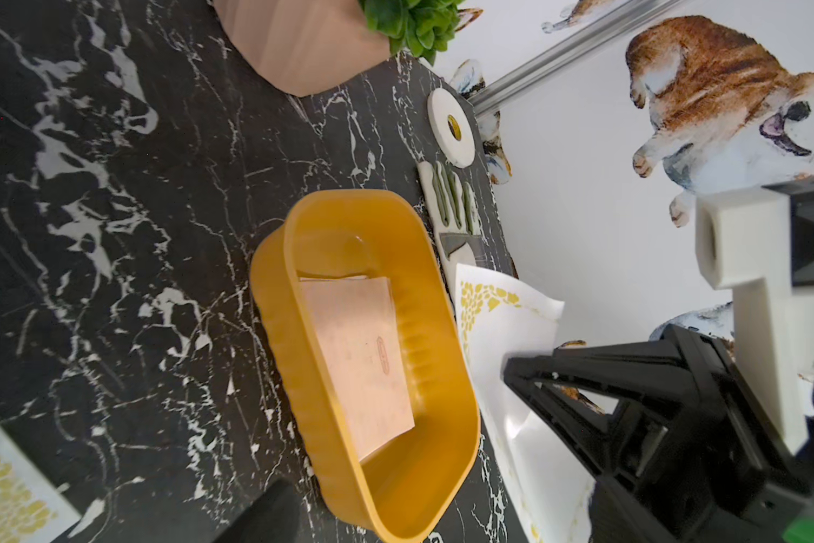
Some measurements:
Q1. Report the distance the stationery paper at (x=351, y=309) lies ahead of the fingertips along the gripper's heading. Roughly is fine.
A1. 20cm

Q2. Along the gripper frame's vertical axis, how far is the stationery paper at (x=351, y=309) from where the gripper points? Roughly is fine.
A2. 6cm down

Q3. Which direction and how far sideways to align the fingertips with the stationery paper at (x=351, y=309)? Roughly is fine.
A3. 8cm to the left

